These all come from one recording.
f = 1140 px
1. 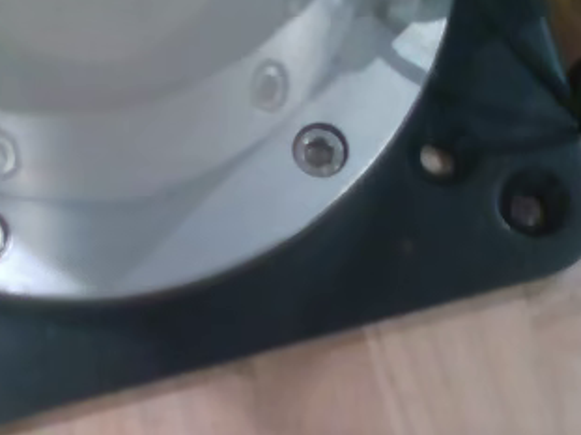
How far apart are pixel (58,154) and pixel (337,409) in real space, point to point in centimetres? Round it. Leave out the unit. 8
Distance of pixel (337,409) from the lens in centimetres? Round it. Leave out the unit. 19
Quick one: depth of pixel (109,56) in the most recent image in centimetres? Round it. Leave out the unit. 10
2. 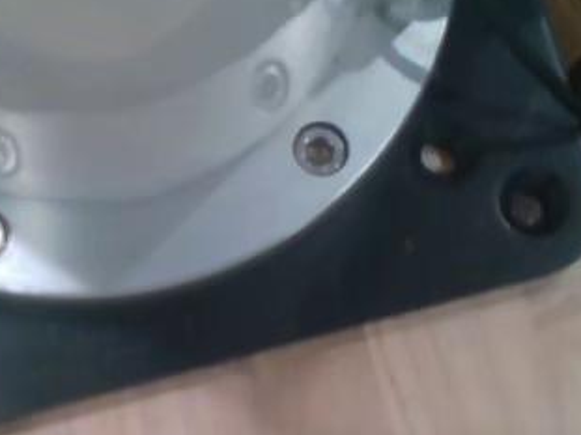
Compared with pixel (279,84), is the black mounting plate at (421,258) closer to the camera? nope
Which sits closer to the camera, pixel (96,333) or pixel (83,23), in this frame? pixel (83,23)
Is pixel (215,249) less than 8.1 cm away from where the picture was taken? nope
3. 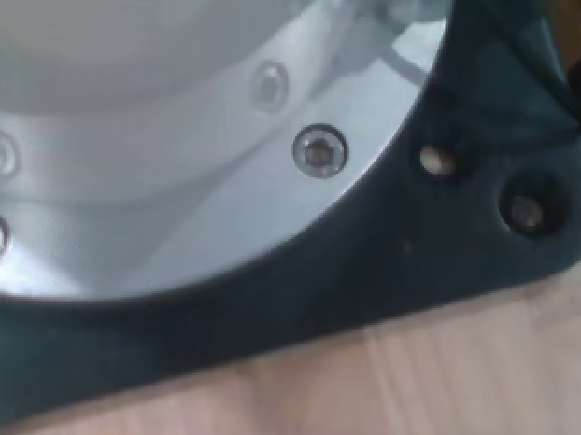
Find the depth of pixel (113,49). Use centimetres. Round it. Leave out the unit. 10
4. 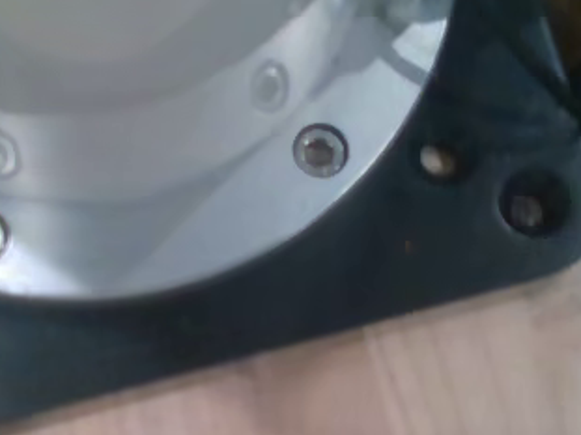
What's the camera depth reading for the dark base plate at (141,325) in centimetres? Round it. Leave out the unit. 17
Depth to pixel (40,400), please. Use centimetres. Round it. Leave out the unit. 18
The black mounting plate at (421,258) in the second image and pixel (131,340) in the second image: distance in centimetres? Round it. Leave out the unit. 5
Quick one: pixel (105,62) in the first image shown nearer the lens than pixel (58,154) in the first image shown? yep
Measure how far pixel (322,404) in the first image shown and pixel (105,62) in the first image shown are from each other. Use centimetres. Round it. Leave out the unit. 10
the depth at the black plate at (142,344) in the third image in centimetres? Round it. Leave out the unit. 17
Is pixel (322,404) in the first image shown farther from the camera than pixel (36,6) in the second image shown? yep
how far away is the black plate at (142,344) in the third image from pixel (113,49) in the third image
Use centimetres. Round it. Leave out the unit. 8
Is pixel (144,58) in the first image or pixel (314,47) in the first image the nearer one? pixel (144,58) in the first image
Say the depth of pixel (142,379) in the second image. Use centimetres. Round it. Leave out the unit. 18
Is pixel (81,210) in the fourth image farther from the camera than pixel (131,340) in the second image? nope
